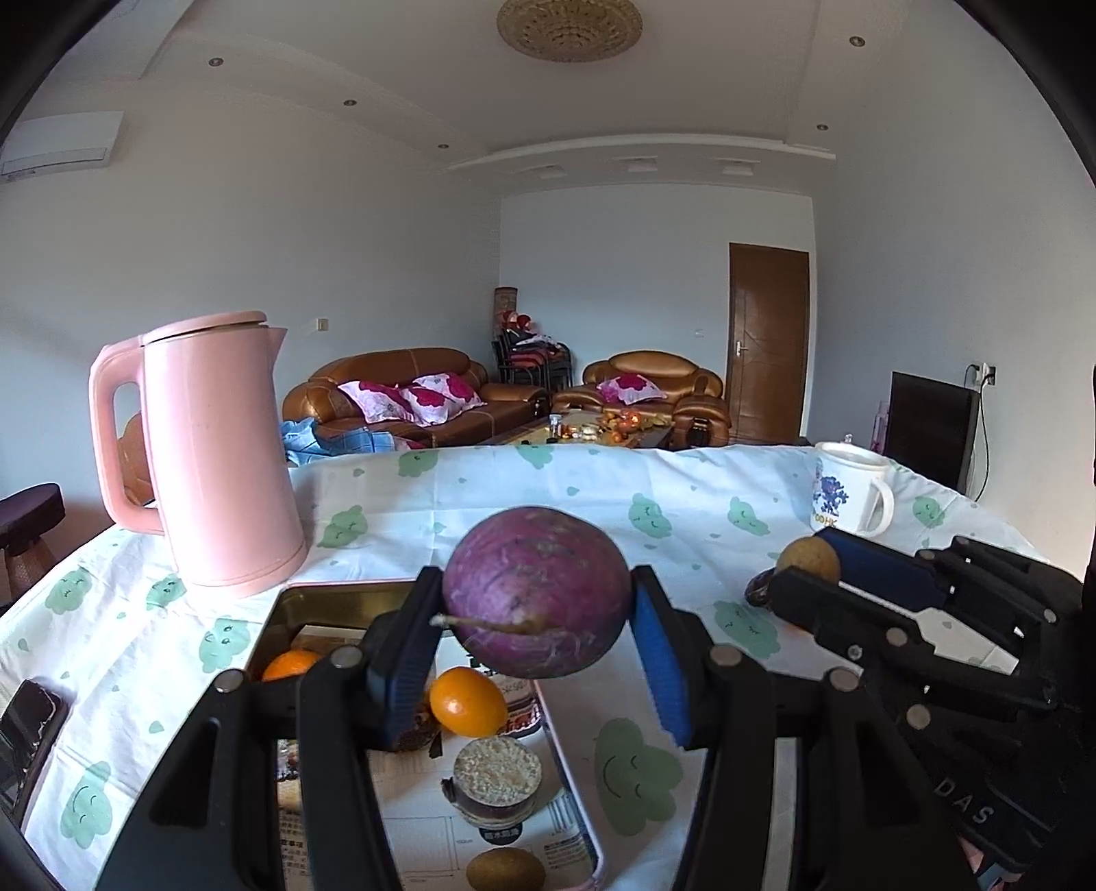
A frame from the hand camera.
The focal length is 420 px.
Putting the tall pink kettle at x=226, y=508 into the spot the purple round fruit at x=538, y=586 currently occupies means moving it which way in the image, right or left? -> Right.
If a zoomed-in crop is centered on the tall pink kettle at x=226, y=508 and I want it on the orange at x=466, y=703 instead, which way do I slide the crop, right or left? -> Right.
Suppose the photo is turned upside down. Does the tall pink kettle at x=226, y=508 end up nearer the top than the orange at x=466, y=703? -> No.
